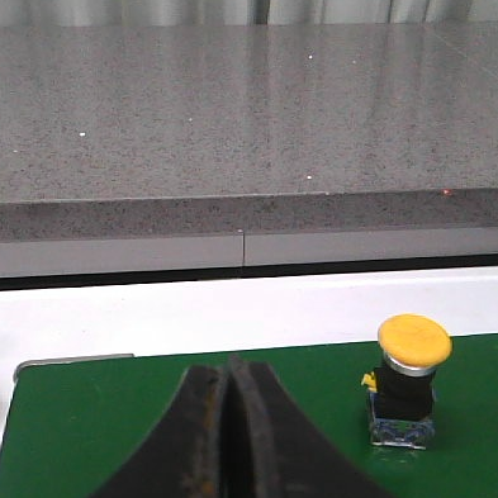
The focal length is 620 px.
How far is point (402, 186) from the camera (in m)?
0.585
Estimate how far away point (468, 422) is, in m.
0.382
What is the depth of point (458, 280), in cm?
62.3
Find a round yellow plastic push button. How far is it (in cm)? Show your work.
Pixel: (413, 340)
Opposite edges: (379, 341), (450, 341)
Apparent size = 450 - 379 = 71 px
True size ≈ 3.9 cm
Distance = focal length × true size / apparent size = 620 × 3.9 / 71 = 34.1 cm
